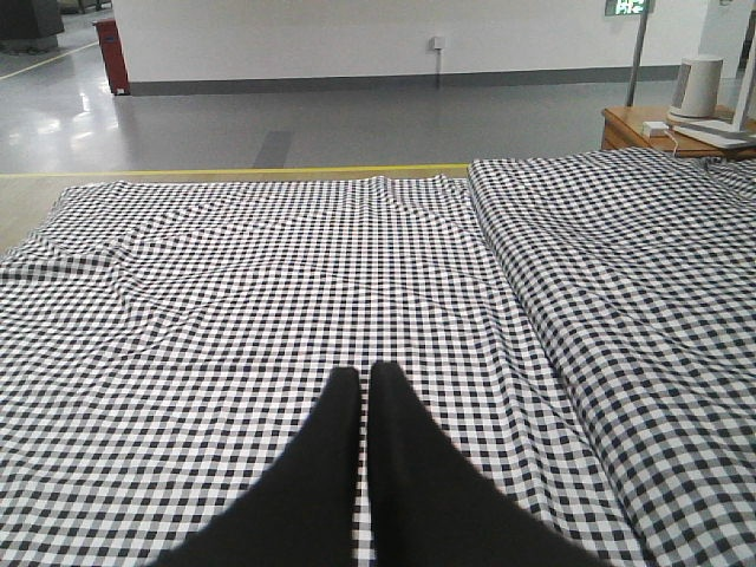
what depth is the white desk lamp at (x=723, y=135) at
Answer in feet.
5.4
The white cylinder at (x=693, y=100) — depth? Answer in feet.
5.9
The white cylinder at (x=693, y=100), length end to end? Answer in feet.
0.6
